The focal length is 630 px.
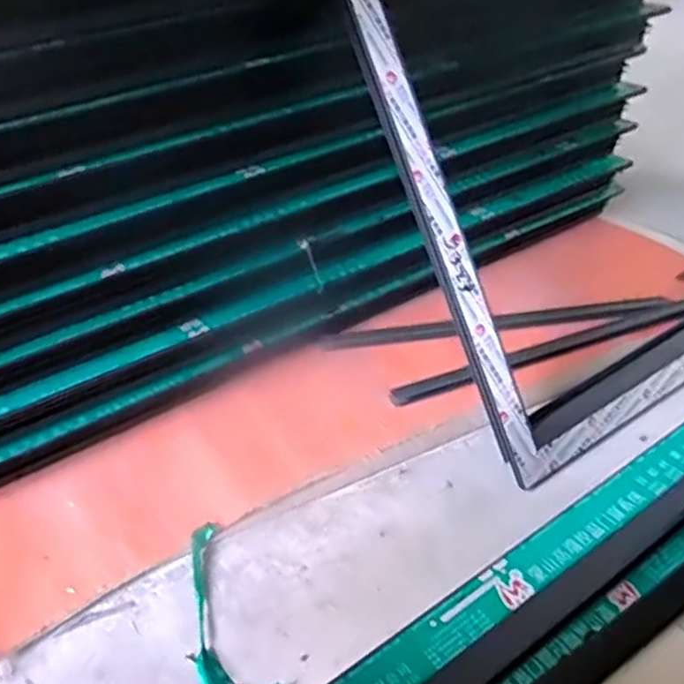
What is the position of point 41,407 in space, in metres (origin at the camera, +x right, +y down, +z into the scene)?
(-0.396, 0.087, 0.816)

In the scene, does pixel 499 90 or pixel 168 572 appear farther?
pixel 499 90

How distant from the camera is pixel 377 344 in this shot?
3.345 ft

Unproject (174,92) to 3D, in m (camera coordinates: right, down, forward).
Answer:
(-0.196, -0.289, 0.744)

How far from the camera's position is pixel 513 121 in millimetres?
1082

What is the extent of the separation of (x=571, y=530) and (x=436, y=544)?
0.649 ft

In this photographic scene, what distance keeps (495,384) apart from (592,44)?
0.668 metres

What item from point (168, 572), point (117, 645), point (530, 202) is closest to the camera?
point (117, 645)

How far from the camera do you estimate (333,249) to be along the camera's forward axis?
0.998 meters

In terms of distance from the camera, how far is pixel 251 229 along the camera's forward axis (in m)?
0.886

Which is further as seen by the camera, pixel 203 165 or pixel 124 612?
pixel 203 165

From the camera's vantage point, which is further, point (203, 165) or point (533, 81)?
point (533, 81)

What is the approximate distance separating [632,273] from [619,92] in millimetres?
334

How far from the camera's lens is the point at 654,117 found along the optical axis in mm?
1701

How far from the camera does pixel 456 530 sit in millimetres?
773

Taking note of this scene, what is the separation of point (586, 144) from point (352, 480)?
0.801 meters

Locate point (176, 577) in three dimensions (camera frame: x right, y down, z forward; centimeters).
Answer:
(-19.6, 28.1, 72.9)

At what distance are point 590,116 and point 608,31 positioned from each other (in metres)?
0.141

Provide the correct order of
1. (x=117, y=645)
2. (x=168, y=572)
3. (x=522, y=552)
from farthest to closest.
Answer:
(x=168, y=572) > (x=117, y=645) > (x=522, y=552)

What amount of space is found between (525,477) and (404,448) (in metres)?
0.168

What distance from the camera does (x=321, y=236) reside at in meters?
0.969

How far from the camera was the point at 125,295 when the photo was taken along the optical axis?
82.1cm

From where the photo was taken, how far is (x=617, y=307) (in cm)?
108.1
